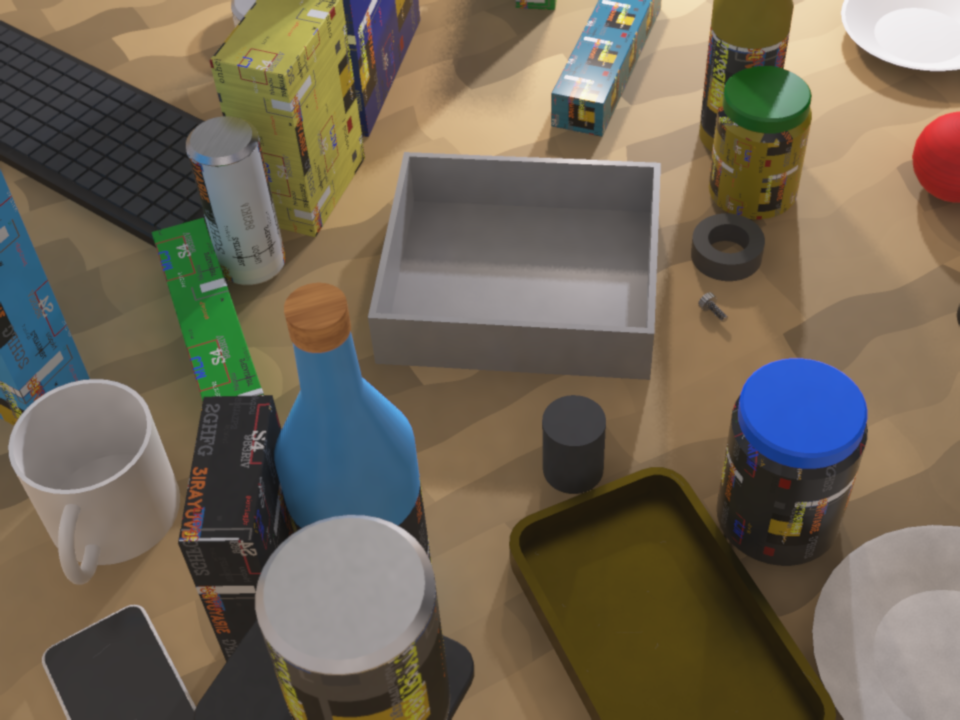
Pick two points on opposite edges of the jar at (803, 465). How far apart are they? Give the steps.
Real size ≈ 7.8 cm
Edge pixels: (727, 443), (854, 480)
Size in pixels = √((854 - 727)² + (480 - 443)²) = 132 px
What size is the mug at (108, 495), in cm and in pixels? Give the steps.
Real size ≈ 12.4 cm
Edge pixels: (56, 388), (137, 555)
Size in pixels = √((137 - 56)² + (555 - 388)²) = 186 px
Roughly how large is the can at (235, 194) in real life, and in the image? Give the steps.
Real size ≈ 13.7 cm
Edge pixels: (216, 117), (257, 283)
Size in pixels = √((257 - 216)² + (283 - 117)²) = 171 px
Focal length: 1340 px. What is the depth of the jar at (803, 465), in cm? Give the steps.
Depth = focal length × real size / size in pixels = 1340 × 7.8 / 132 = 79.2 cm
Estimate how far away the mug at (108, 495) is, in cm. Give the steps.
Depth = focal length × real size / size in pixels = 1340 × 12.4 / 186 = 89.3 cm
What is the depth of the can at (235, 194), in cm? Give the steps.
Depth = focal length × real size / size in pixels = 1340 × 13.7 / 171 = 107.4 cm
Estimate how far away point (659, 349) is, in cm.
99.8
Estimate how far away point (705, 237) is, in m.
1.044
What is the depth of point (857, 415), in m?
0.798
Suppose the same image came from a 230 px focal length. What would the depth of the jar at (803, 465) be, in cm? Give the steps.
Depth = focal length × real size / size in pixels = 230 × 7.8 / 132 = 13.6 cm
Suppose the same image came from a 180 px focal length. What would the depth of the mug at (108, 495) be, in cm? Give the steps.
Depth = focal length × real size / size in pixels = 180 × 12.4 / 186 = 12.0 cm
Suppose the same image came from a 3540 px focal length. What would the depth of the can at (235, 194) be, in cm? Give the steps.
Depth = focal length × real size / size in pixels = 3540 × 13.7 / 171 = 283.6 cm
